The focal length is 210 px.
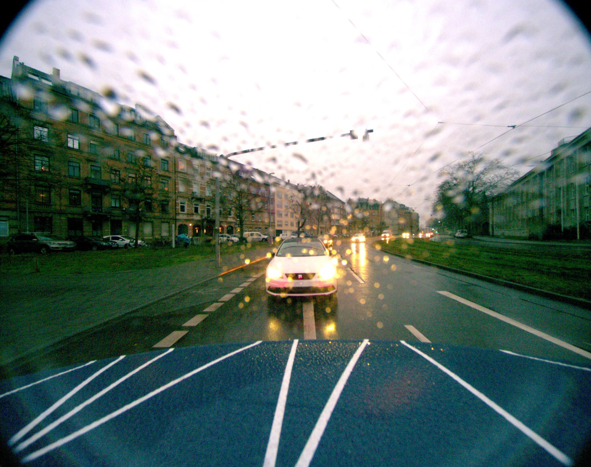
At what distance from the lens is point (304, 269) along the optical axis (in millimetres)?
5120

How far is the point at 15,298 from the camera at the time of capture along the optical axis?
5407 millimetres

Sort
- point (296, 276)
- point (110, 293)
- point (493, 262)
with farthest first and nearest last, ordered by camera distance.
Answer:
point (493, 262)
point (110, 293)
point (296, 276)

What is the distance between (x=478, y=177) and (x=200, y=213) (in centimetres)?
5442

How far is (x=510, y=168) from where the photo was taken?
3845 cm

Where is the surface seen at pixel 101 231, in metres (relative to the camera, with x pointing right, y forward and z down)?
(-26.39, 28.05, -0.59)

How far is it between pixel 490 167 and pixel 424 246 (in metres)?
30.0

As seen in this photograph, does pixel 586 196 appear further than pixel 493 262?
Yes

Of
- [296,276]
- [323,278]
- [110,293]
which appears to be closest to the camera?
[296,276]

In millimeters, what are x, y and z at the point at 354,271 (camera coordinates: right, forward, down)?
(2451, 8836, 1531)

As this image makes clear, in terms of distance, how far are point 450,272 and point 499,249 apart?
13.2 meters

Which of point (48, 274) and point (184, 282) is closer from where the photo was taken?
point (184, 282)

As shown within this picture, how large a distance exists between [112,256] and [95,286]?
10801 mm

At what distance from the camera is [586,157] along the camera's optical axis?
82.0 feet

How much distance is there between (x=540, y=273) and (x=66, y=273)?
18201mm

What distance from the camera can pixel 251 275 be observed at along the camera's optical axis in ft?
29.4

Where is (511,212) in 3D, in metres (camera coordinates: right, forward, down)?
(53.96, 52.06, -5.76)

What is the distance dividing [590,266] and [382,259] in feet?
25.9

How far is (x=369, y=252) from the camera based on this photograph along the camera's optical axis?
56.8 feet

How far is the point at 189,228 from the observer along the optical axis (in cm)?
3779

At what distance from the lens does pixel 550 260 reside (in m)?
9.91

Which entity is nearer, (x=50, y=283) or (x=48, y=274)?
(x=50, y=283)

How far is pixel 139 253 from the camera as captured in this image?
16.7 m
